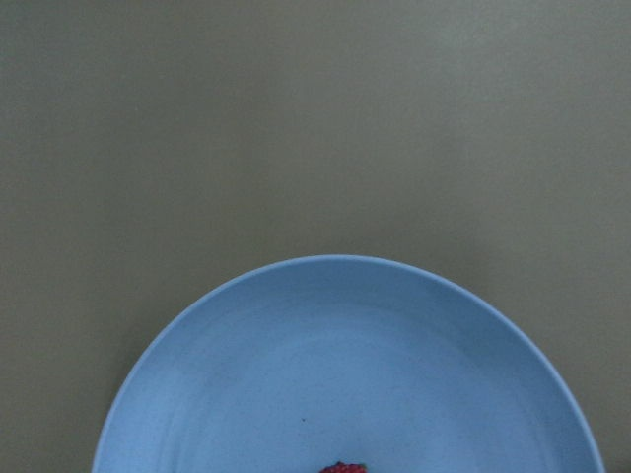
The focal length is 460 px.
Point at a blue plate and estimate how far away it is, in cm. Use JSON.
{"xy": [316, 362], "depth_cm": 22.3}
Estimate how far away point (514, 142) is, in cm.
23.7
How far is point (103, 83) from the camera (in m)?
0.270
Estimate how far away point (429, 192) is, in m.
0.237
